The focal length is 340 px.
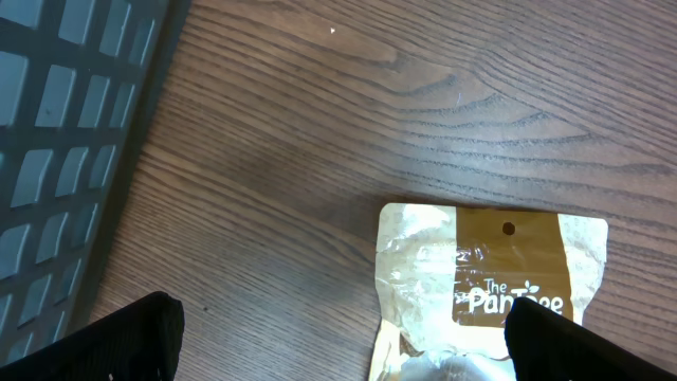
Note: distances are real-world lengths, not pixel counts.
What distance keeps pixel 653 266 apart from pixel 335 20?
26.2cm

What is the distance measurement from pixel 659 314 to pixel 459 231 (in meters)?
0.16

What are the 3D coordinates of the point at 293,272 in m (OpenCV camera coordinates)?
(-0.033, 0.057, 0.244)

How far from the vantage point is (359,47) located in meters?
0.22

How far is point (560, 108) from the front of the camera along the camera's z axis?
21.7 cm

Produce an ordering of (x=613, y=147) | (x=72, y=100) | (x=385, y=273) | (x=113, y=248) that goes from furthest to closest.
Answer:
(x=113, y=248) → (x=613, y=147) → (x=385, y=273) → (x=72, y=100)

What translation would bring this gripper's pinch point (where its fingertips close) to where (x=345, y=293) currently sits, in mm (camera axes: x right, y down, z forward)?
(5, 38, 148)

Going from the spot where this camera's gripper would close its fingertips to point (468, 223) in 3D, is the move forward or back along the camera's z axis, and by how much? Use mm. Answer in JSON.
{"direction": "forward", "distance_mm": 99}

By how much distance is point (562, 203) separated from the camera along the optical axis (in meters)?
0.22

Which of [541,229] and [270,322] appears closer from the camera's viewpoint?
[541,229]

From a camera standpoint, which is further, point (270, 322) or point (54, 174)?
point (270, 322)

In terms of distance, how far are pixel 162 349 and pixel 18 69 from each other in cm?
11.2

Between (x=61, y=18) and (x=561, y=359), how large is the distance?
193 mm

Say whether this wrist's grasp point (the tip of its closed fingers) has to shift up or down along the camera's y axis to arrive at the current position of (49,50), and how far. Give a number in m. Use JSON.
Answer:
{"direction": "up", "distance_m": 0.087}

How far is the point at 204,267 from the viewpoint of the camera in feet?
0.82

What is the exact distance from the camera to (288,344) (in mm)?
251

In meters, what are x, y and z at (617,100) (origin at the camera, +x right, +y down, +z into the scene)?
(0.175, -0.058, 0.214)

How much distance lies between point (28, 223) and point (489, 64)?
0.863ft

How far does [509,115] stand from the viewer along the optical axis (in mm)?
220

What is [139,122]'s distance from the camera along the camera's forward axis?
22.6 cm

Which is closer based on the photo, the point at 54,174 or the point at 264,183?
the point at 54,174

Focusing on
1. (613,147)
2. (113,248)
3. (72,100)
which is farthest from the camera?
(113,248)

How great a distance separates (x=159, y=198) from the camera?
246 mm

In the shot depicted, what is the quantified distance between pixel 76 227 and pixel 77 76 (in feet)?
0.29

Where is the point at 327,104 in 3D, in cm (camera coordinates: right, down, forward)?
(-0.8, -5.8, 22.9)

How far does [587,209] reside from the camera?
222 mm

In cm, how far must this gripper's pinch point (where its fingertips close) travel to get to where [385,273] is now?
10.1
